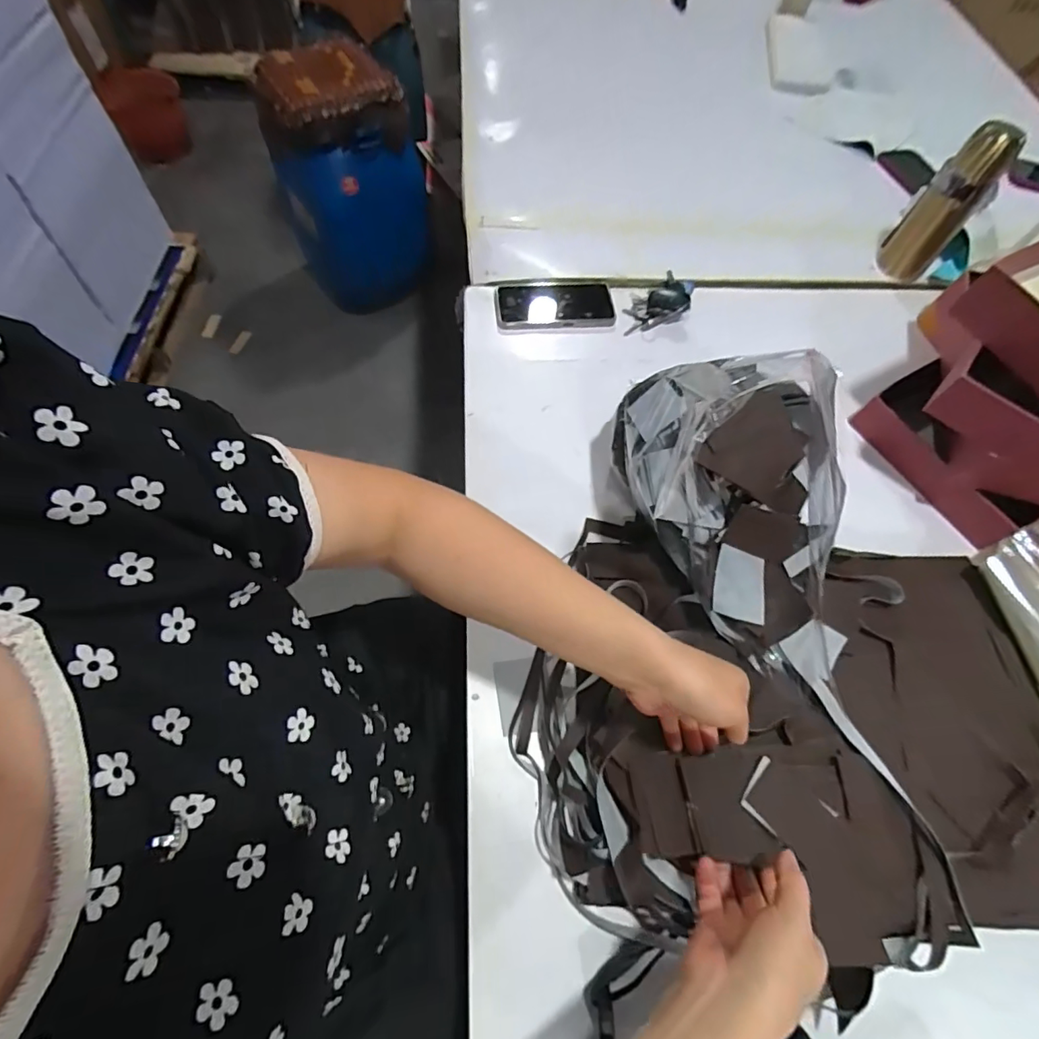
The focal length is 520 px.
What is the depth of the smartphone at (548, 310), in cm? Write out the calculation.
Opposite edges: (496, 309), (613, 304)
Actual size across the view ≈ 16.7 cm
Size in pixels = √((613 - 496)² + (309 - 304)²) = 117 px
Distance from the camera = focal length · actual size / size in pixels = 520 · 16.7 / 117 = 74.2 cm
